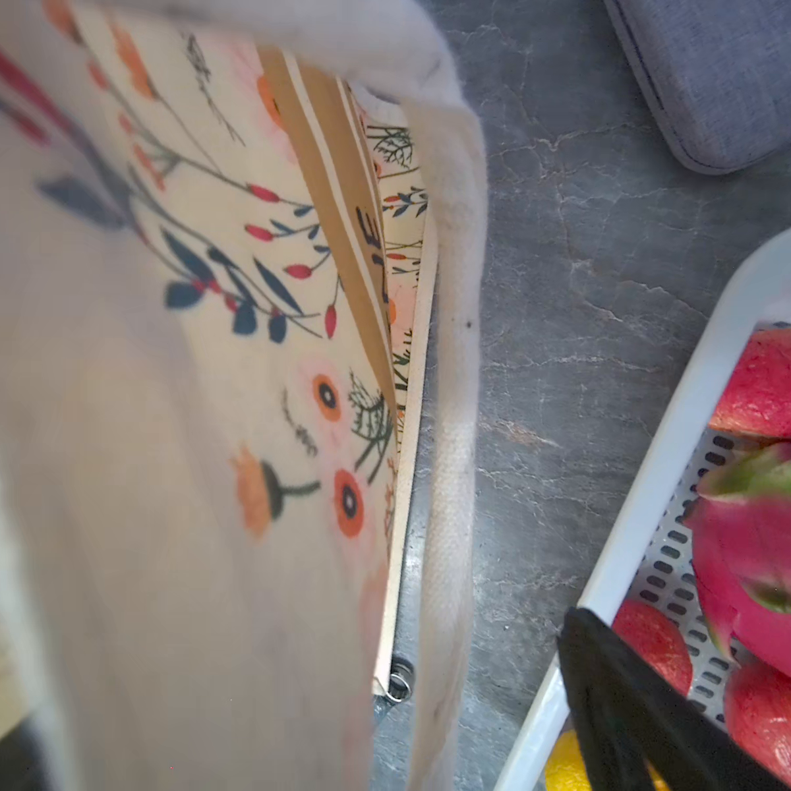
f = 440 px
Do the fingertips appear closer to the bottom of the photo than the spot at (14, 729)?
no
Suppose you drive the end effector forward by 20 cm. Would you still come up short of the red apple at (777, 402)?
no
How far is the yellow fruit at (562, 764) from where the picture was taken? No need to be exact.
25 cm
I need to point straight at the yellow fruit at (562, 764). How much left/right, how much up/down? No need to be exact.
right by 12 cm, down by 21 cm
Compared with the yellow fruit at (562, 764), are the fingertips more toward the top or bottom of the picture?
top
